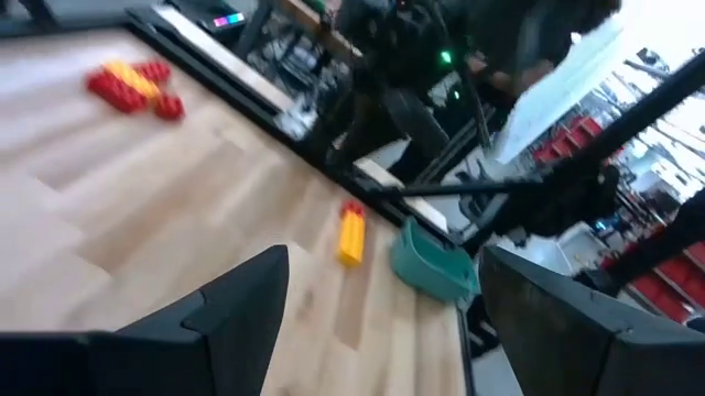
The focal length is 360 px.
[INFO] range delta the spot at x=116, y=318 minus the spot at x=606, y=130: -10in
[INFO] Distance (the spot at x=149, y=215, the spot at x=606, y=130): 25in
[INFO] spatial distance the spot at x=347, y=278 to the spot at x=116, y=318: 11in
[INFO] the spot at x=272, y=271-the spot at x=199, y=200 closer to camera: the spot at x=272, y=271
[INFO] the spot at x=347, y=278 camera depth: 20in
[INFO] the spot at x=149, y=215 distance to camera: 15in
